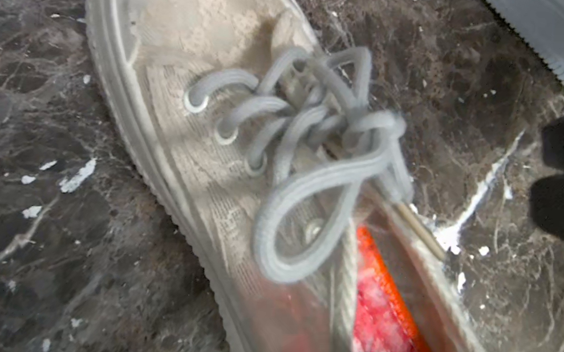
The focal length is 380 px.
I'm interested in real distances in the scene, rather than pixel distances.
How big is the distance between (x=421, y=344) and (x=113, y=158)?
0.139 metres

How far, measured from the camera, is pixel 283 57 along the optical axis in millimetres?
139

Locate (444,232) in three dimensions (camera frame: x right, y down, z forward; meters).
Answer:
(0.089, 0.029, 0.223)

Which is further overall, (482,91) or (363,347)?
(482,91)

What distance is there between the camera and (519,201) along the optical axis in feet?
0.812

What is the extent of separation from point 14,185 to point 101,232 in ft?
0.129

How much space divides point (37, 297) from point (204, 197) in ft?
0.273

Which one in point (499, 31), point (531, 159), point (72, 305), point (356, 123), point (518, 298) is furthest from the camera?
point (499, 31)

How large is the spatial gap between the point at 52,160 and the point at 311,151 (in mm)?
117

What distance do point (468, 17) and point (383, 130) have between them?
0.717ft

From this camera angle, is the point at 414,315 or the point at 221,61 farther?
the point at 221,61

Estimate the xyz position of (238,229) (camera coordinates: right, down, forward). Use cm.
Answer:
(-1.4, 1.6, 12.1)

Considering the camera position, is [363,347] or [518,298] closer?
[363,347]

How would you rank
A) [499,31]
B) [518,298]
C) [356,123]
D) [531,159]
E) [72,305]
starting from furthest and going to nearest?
[499,31] → [531,159] → [518,298] → [72,305] → [356,123]

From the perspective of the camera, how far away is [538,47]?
28.4cm

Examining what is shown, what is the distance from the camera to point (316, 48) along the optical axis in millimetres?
172

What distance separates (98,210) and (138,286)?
0.115 ft

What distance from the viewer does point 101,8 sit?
139 millimetres

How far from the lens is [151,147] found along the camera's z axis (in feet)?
0.443

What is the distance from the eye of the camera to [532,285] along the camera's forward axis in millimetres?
234

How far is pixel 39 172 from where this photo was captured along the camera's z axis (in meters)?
0.157

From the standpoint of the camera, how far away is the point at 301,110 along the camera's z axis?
4.81 inches

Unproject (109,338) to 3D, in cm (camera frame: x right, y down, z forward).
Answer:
(-7.0, 6.1, 15.3)
